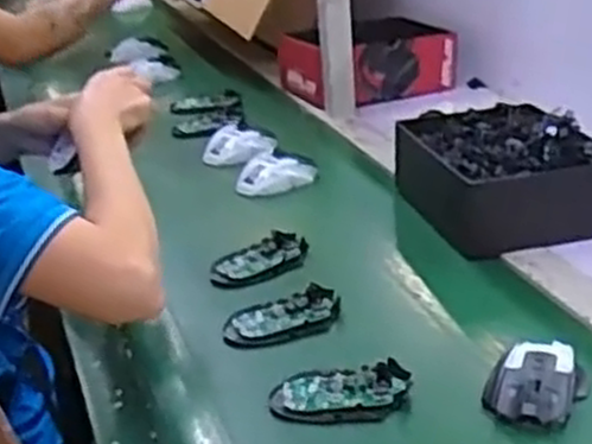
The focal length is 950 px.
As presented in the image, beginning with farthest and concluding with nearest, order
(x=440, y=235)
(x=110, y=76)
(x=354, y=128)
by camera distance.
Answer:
1. (x=354, y=128)
2. (x=440, y=235)
3. (x=110, y=76)

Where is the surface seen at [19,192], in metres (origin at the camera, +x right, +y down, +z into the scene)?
(-0.214, -0.022, 0.734)

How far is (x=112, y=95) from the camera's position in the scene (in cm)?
93.4

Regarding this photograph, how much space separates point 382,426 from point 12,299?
12.43 inches

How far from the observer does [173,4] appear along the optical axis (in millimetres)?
2144

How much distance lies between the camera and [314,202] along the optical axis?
1.19 metres

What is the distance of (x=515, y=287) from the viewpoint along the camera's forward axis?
945 mm

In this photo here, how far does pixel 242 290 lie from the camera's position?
39.31 inches

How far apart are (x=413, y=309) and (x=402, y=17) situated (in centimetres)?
87.7

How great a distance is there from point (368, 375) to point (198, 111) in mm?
832

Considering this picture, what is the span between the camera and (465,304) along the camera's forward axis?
0.92 metres

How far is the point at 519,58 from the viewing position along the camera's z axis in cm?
156.0

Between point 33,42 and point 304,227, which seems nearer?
point 304,227

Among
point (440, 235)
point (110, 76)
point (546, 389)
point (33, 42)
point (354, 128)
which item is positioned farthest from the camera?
point (33, 42)

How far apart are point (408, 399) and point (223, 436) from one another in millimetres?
155

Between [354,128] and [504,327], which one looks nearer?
[504,327]

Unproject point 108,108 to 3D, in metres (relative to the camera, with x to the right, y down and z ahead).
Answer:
(-0.179, -0.107, 0.915)

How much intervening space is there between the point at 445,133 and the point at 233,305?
35.4 centimetres

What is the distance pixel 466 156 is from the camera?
107.5 cm

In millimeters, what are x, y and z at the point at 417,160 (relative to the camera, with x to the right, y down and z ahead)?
(140, -69, 1107)

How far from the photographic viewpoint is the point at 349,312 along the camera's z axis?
908 millimetres

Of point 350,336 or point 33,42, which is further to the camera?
point 33,42

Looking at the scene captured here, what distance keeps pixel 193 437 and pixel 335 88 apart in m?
0.81
